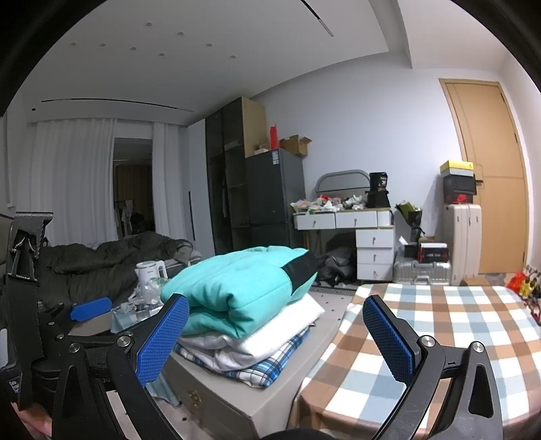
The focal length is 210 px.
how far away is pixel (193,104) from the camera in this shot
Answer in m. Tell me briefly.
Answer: Looks like 2.22 m.
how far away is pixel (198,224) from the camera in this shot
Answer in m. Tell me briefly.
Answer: Looks like 2.70 m.
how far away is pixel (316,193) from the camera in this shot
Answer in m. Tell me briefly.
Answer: Looks like 2.21 m.
